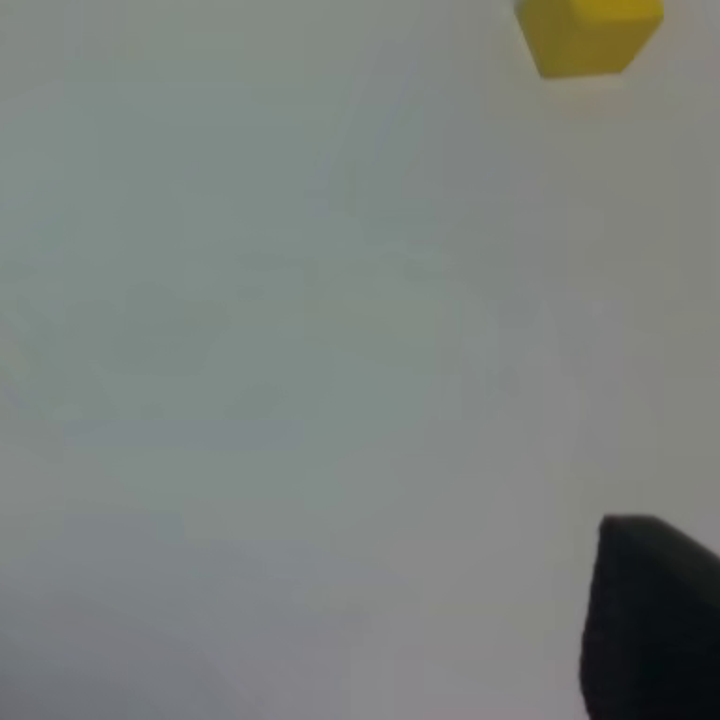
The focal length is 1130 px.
| tool tip to the yellow cube at (589, 8) along axis (centimeters) | 35.8 |
| the yellow cube at (589, 8) lateral offset from jaws (centimeters; use signs: + is right) | 15.6 |
